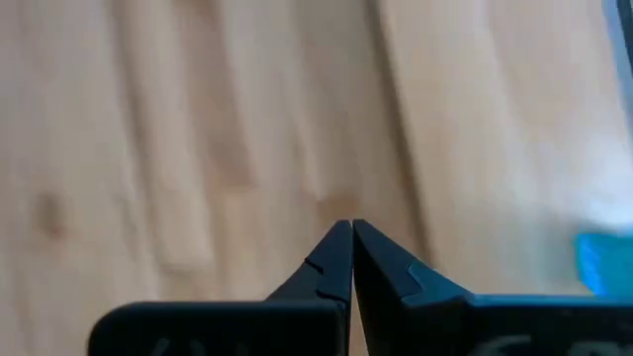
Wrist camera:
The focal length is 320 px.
Find the depth of the spot at pixel (x=400, y=54).
0.243 meters
Could you work out the distance between the spot at pixel (x=400, y=54) and the spot at pixel (x=91, y=298)?
0.296 meters
Estimate the camera's range to the spot at pixel (x=129, y=159).
0.248 meters
